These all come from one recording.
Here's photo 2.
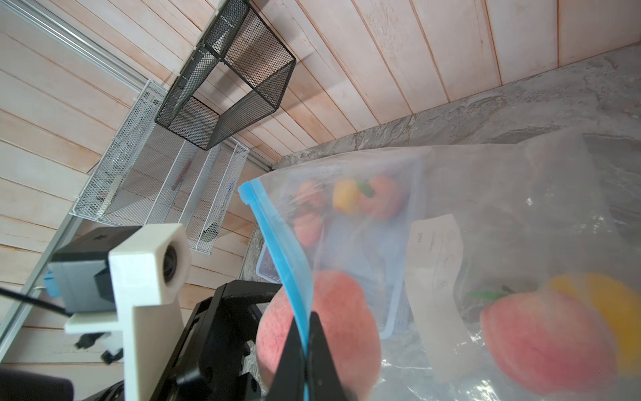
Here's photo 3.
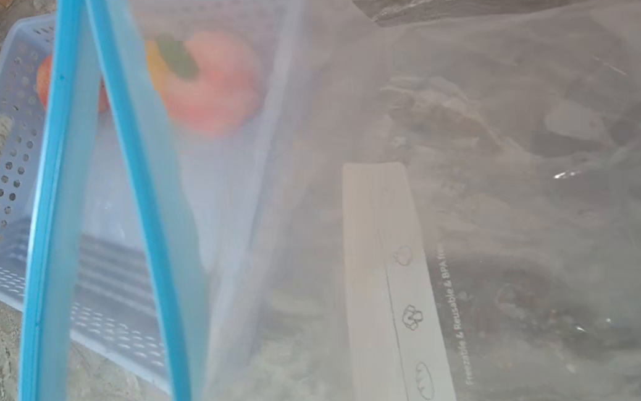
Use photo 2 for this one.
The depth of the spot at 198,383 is 11.0 centimeters.
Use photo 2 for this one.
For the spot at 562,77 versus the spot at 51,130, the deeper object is the spot at 51,130.
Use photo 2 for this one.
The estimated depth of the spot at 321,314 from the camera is 10.2 centimeters.
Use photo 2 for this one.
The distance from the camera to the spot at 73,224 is 53.4 centimeters.
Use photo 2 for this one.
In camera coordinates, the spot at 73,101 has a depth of 56.3 centimeters.
